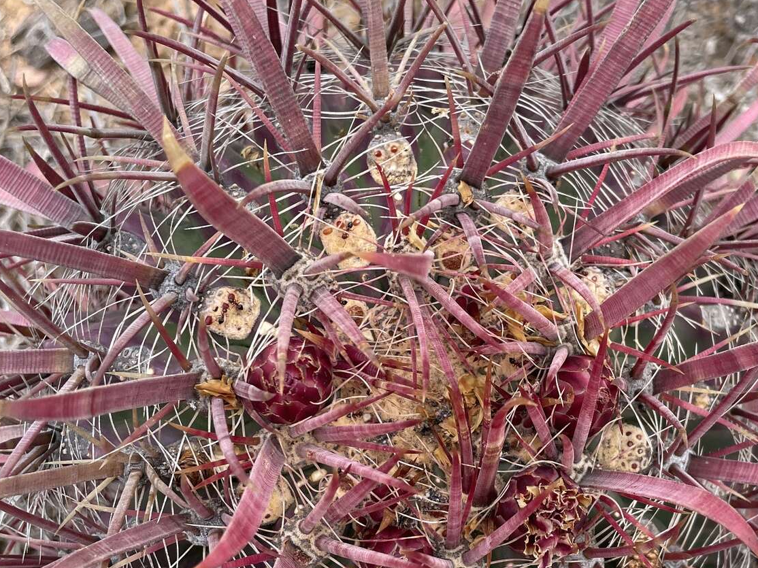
I want to know how far the red cactus fruit at column 290, row 381 is from the camera. Use inches.
Answer: That's 14.7 inches.
From this photo, how wide is the red cactus fruit at column 290, row 381? Use inches.
Answer: I'd estimate 1.0 inches.
